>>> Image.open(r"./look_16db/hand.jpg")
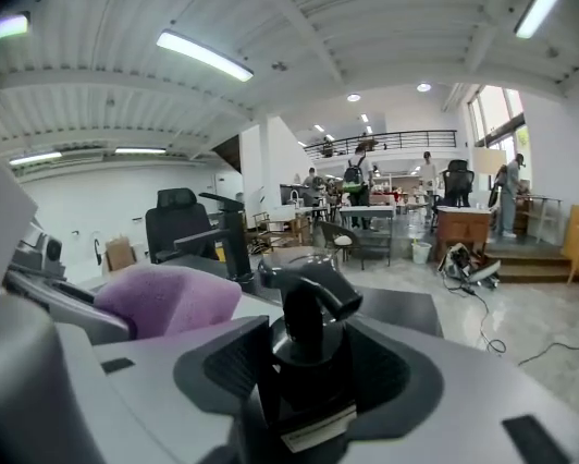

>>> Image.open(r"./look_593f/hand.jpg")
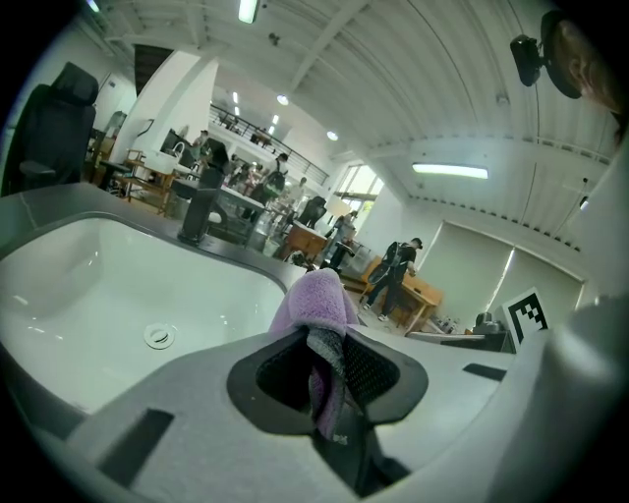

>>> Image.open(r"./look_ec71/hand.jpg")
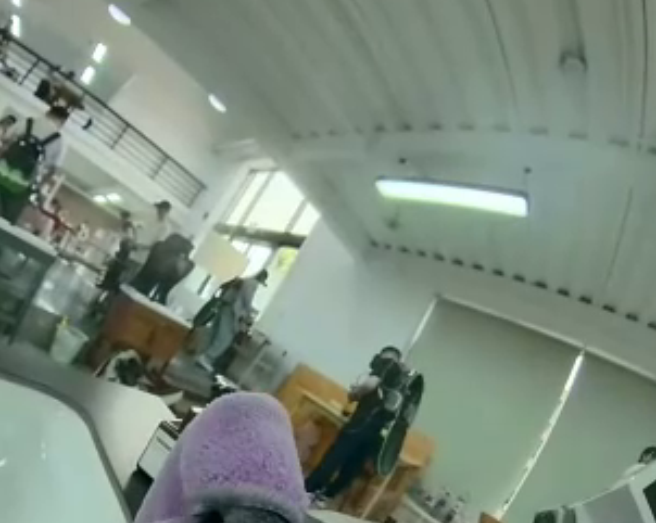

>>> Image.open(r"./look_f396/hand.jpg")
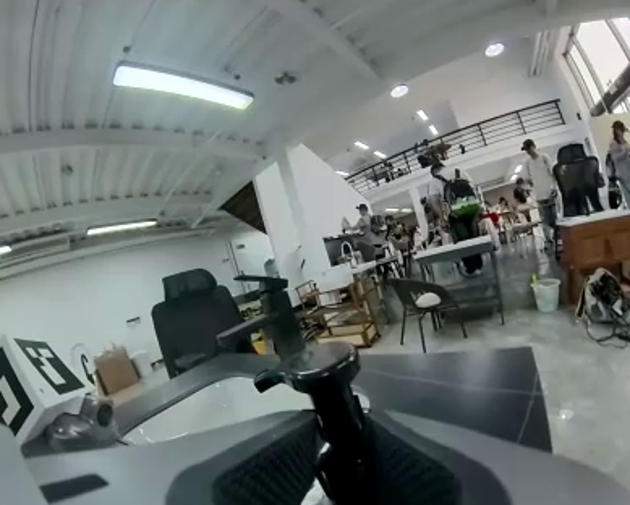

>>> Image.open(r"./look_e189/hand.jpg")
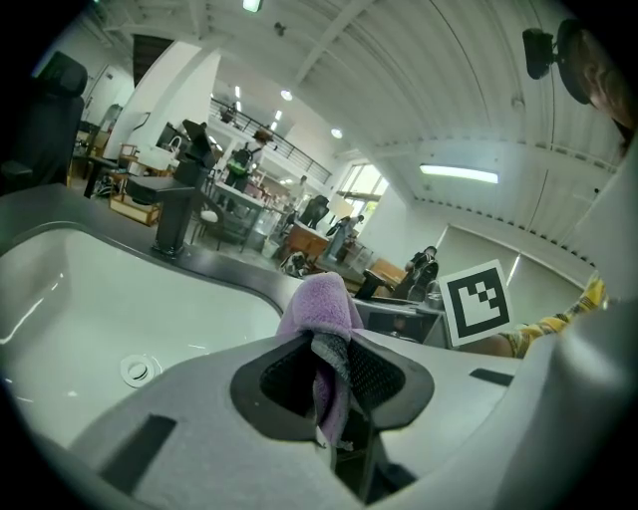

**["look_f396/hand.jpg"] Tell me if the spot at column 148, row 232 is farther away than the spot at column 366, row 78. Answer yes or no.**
Yes

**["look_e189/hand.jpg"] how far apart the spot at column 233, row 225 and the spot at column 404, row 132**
311 centimetres

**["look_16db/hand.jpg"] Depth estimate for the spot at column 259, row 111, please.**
288 centimetres

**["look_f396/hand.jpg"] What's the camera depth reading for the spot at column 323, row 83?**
261 centimetres

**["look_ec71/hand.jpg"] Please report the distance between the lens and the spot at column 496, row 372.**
350 centimetres

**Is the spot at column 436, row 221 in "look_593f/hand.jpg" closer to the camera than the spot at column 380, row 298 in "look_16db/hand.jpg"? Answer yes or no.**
No

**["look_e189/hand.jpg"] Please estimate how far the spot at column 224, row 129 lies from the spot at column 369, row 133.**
634 centimetres

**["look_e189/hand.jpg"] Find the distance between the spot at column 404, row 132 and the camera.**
190 centimetres

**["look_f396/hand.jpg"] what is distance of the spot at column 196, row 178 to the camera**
399 centimetres

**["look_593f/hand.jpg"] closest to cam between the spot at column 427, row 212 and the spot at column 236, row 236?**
The spot at column 236, row 236

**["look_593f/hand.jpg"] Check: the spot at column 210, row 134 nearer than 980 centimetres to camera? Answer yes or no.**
Yes

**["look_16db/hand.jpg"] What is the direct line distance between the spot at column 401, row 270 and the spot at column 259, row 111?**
367 centimetres

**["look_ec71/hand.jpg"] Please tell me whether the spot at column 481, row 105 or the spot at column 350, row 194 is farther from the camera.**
The spot at column 350, row 194

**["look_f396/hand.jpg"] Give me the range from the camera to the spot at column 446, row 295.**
170 centimetres

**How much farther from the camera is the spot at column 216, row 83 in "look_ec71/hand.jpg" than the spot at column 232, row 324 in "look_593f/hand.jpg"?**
262 centimetres

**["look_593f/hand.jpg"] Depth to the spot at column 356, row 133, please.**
247 centimetres

